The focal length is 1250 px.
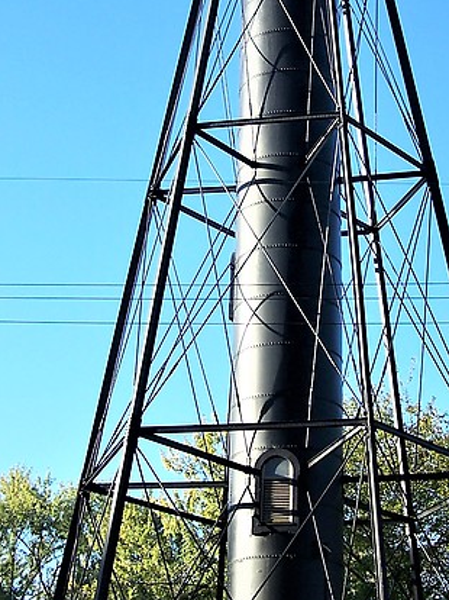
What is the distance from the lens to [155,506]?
16.8 m

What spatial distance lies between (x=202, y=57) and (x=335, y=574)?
7.29 metres

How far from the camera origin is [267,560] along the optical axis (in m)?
15.6

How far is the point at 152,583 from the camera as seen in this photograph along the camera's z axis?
93.4ft

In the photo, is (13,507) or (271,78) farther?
(13,507)

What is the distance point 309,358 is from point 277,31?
482cm

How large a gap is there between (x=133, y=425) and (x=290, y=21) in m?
6.24

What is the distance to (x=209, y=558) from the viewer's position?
17753 millimetres

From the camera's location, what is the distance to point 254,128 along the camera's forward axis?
1753 centimetres

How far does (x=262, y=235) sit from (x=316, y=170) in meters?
1.20

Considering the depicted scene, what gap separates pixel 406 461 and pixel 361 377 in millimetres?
3583

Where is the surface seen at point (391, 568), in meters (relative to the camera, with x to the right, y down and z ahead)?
(3.61, 5.78, 27.29)

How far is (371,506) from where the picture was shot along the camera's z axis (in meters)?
14.4

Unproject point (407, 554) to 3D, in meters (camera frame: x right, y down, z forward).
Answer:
(3.96, 5.47, 27.27)

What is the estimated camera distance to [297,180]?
1693 centimetres

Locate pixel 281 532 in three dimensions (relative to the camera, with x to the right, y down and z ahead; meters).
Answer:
(0.71, 2.88, 15.71)

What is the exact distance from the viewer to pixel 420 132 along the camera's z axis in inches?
707

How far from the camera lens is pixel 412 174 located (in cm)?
1774

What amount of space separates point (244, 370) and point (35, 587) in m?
23.1

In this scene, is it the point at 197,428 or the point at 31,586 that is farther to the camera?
the point at 31,586

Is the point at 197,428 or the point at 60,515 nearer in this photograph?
the point at 197,428
